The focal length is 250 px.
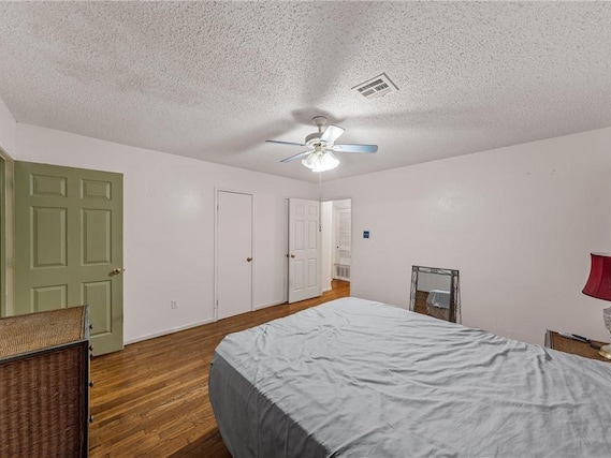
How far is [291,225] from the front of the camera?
4.68m

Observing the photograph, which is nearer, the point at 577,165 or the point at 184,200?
the point at 577,165

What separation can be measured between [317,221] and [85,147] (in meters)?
3.62

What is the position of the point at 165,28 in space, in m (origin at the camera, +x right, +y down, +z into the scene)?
(-0.67, -0.97, 1.23)

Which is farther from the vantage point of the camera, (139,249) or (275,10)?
(139,249)

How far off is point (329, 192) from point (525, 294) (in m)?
3.34

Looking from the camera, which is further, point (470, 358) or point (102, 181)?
point (102, 181)

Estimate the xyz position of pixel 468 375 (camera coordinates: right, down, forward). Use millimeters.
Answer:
(870, 784, 1338)

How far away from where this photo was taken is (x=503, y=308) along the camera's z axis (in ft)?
9.69

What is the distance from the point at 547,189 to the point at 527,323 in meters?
1.48

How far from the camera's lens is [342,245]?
704 centimetres

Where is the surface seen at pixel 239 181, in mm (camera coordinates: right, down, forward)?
(-1042, -753, 4051)

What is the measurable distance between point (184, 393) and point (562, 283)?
149 inches

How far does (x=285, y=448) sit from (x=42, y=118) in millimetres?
3223

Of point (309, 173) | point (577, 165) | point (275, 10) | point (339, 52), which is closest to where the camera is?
point (275, 10)

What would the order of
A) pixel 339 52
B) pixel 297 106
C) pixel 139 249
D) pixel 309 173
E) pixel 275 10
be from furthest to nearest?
pixel 309 173
pixel 139 249
pixel 297 106
pixel 339 52
pixel 275 10

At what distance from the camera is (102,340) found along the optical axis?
272cm

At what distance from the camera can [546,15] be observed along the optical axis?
1115 mm

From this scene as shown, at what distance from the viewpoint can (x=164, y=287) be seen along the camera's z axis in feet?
10.9

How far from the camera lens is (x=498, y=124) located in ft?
7.58

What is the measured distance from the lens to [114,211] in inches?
110

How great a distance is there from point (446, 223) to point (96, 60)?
3777 millimetres

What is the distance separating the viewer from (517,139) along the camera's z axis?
268 centimetres
